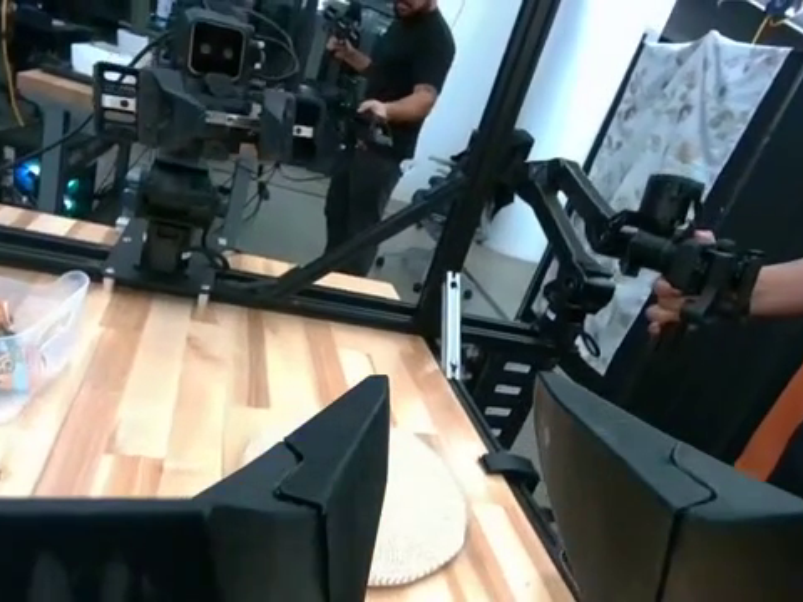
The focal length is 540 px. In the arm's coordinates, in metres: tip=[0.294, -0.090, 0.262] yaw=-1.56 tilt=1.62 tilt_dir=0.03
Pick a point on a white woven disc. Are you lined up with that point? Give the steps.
White woven disc: pixel (422, 519)
Where the gripper would land, going straight down: below the image
Error right in the image ~ 0.071 m
Error up in the image ~ 0.281 m
Image right, in the arm's axes = (cos(yaw), sin(yaw)) = (cos(-1.56), sin(-1.56)) = (0.011, -1.000)
Image up, in the arm's axes = (-sin(yaw), cos(yaw)) = (1.000, 0.011)
Move = error right * image right + error up * image up = 0.071 * (0.011, -1.000) + 0.281 * (1.000, 0.011) = (0.282, -0.068) m
Goal = tip + move = (0.294, -0.090) + (0.282, -0.068) = (0.576, -0.158) m
Length of the move = sqrt(0.282**2 + (-0.068)**2) = 0.290 m
Lined up (within 0.02 m)? 0.290 >= 0.02, so no
